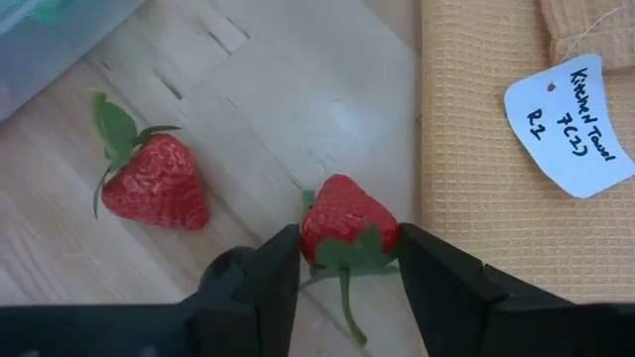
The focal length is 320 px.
**Question:** Reading this photo right to left, which comes first, the paper tag at 576,123 or the strawberry at 346,220?
**Answer:** The paper tag

**Question:** If the strawberry at 346,220 were in the middle of the frame, which direction, left or right, would the camera turn to put the paper tag at 576,123 there instead?
**Answer:** Right

**Question:** Sorting the paper tag at 576,123 and the strawberry at 346,220 by pixel row counted from the top, smallest first, which ends up first in the list: the strawberry at 346,220 or the paper tag at 576,123?
**Answer:** The paper tag

